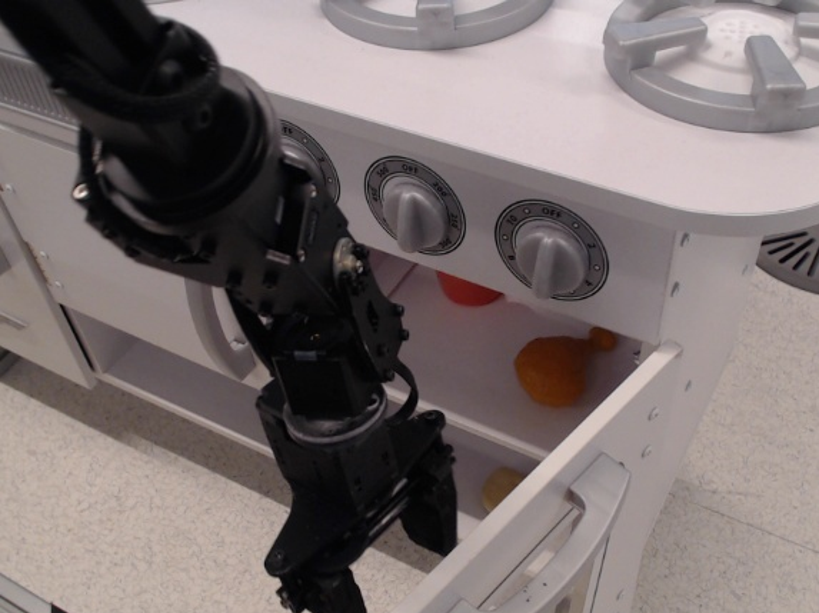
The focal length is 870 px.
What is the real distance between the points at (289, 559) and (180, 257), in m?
0.130
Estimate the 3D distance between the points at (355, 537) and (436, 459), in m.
0.051
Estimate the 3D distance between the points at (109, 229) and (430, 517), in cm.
20.7
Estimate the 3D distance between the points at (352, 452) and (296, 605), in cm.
6.7
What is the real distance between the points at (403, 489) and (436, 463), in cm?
1.8
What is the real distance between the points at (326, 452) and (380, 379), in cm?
3.6
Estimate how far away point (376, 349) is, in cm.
31.4
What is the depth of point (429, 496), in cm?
38.7
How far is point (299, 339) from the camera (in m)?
0.313
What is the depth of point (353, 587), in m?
0.354
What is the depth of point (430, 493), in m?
0.384
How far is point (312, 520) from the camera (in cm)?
34.9
